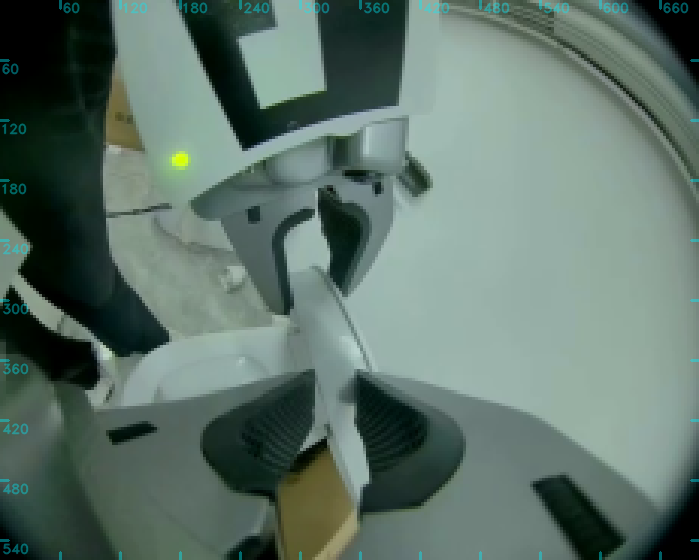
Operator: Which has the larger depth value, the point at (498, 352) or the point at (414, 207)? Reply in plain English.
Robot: Seen from the camera, of the point at (498, 352) and the point at (414, 207) the further one is the point at (414, 207).
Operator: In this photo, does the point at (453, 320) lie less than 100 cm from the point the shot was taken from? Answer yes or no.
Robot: Yes.
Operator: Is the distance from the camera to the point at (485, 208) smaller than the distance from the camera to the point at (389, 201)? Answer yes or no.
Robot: No.
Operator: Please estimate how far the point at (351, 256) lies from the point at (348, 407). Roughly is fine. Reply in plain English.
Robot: Measured in 3D, the distance from the point at (351, 256) to the point at (348, 407) is 10 cm.
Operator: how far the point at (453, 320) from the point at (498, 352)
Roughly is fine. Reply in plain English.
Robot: The 3D distance between the point at (453, 320) and the point at (498, 352) comes to 22 cm.
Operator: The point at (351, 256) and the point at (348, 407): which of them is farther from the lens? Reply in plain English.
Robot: Of the pair the point at (351, 256) and the point at (348, 407), the one farther out is the point at (351, 256).
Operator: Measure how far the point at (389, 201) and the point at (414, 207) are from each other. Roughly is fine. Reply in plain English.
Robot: The distance of the point at (389, 201) from the point at (414, 207) is about 76 cm.
